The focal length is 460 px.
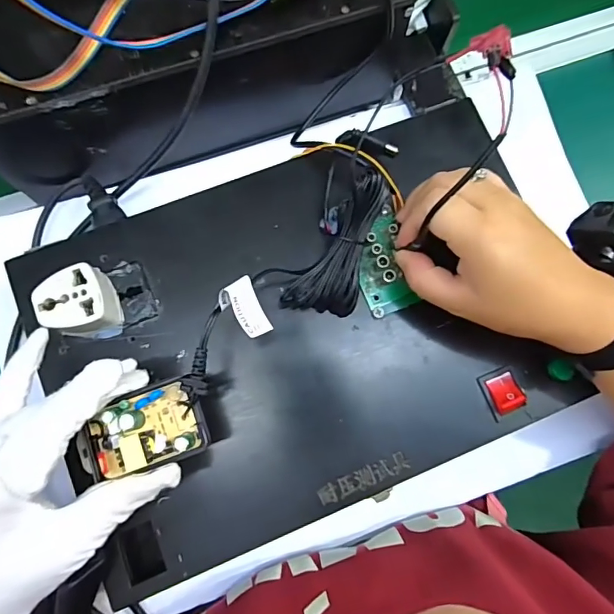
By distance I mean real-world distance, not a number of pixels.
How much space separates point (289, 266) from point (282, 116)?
0.138 m

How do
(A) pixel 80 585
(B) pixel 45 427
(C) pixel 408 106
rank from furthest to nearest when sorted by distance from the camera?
(C) pixel 408 106 > (A) pixel 80 585 > (B) pixel 45 427

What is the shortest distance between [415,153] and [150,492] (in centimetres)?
27.5

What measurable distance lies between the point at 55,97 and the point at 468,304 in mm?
271

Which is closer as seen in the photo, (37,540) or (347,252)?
(37,540)

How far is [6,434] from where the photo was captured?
8.20 inches

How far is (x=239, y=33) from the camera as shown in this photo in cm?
28.9

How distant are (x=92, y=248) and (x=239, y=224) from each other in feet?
0.324

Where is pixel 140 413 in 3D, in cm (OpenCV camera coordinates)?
(-8.5, 5.4, 23.8)

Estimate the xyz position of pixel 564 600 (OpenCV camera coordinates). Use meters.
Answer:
(0.126, 0.144, 0.228)

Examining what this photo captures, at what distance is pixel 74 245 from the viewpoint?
31.1cm

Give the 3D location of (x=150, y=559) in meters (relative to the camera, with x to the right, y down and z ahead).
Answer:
(-0.097, 0.157, 0.289)

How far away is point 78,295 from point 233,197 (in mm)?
120

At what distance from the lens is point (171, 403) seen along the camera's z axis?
241mm

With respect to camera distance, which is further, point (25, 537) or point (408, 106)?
point (408, 106)

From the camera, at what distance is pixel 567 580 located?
0.240 meters

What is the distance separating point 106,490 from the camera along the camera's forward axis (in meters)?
0.226

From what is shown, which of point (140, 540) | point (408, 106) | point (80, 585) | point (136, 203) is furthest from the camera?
point (408, 106)

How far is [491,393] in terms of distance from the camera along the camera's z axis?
30.3 cm

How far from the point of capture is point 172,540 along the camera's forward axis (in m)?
0.280

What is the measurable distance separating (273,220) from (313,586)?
0.767ft

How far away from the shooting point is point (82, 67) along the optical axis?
0.272 meters

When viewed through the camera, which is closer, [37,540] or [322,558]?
[37,540]
